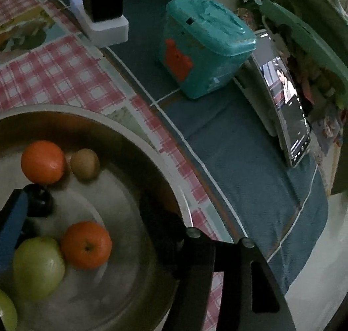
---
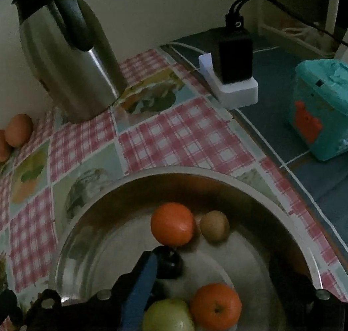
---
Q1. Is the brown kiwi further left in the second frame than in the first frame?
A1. No

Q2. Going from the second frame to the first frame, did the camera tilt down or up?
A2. Down

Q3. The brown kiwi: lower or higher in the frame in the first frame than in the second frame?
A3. Higher

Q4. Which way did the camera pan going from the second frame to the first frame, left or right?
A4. Right

